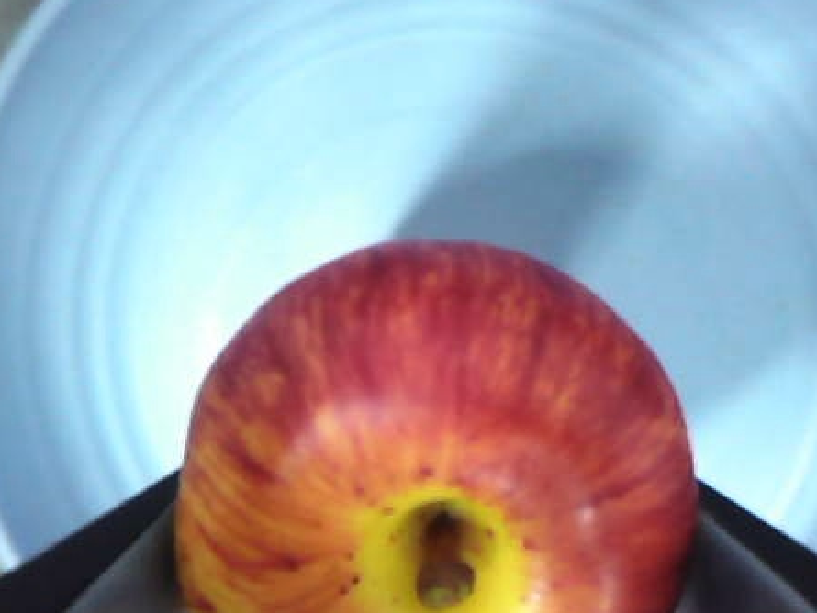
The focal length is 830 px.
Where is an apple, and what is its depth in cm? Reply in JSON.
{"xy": [436, 496], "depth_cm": 9.3}
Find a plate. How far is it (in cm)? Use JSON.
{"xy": [639, 87], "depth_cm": 16.5}
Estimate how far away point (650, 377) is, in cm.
10.2
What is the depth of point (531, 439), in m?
0.093
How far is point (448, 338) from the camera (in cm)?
9.3
